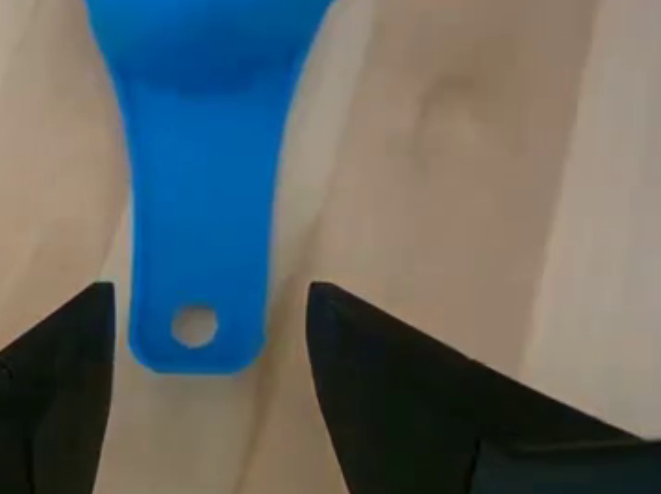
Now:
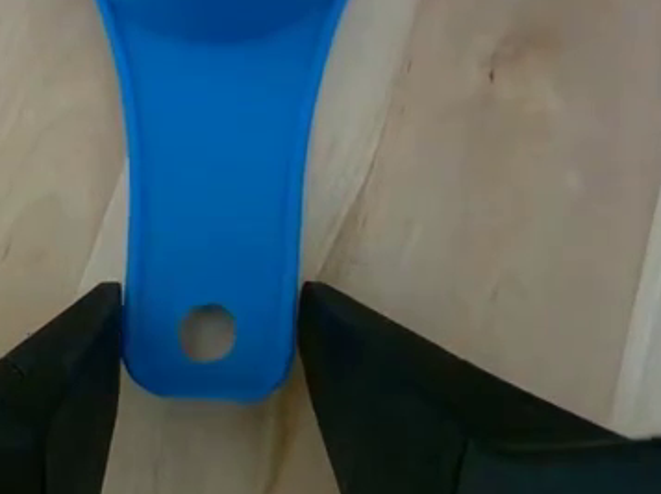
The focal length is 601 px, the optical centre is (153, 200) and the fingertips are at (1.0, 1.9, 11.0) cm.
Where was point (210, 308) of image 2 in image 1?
[198, 304]
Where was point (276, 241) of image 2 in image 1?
[250, 250]
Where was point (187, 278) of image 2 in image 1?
[182, 281]
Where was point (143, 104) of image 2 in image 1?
[142, 145]
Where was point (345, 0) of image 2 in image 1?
[305, 54]
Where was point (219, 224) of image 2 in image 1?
[205, 238]
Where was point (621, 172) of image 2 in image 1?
[523, 192]
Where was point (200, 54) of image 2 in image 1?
[189, 104]
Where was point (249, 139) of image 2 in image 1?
[228, 170]
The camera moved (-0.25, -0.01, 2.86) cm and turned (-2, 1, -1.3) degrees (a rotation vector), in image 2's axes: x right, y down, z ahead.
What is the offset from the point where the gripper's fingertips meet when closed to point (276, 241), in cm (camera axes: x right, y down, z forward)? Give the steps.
In image 1: (250, 250)
Lens distortion: small
With the camera's turn undone = (250, 250) rotated by (2, -1, 1.3) degrees = (238, 231)
Parallax in x = 238 - 276 = -38 px
Pixels from centre = 238 - 153 = 85 px
Depth = (focal length * move right - pixels from centre * move ahead) / parallax = (601 * (-0.25) - 85 * 2.86) / (-38) = (-150.25 - 243.1) / (-38) = -393.35 / (-38) = 10.4 cm
Right of the camera = (x - centre x) * depth / focal length = (276 - 153) * 10.4 / 601 = 2.1 cm
Down from the camera = (y - centre y) * depth / focal length = (241 - 200) * 10.4 / 601 = 0.7 cm
Offset = (right, down, depth) - fingertips = (2.1, 0.7, 10.4) - (1.0, 1.9, 11.0) = (1.1, -1.2, -0.6) cm
If I closed now, would that point be between the fingertips? maybe
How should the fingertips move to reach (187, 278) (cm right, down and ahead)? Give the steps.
In image 1: (182, 281)
Lens distortion: small
With the camera's turn undone = (182, 281) rotated by (2, -1, 1.3) degrees = (170, 260)
Parallax in y = 260 - 278 = -18 px
Pixels from centre = 260 - 200 = 60 px
Depth = (focal length * move down - pixels from centre * move ahead) / parallax = (601 * (-0.01) - 60 * 2.86) / (-18) = (-6.01 - 171.6) / (-18) = -177.61 / (-18) = 9.9 cm
Right of the camera = (x - centre x) * depth / focal length = (187 - 153) * 9.9 / 601 = 0.6 cm
Down from the camera = (y - centre y) * depth / focal length = (278 - 200) * 9.9 / 601 = 1.3 cm
Offset = (right, down, depth) - fingertips = (0.6, 1.3, 9.9) - (1.0, 1.9, 11.0) = (-0.4, -0.6, -1.1) cm
If I closed now, would that point be between the fingertips? yes
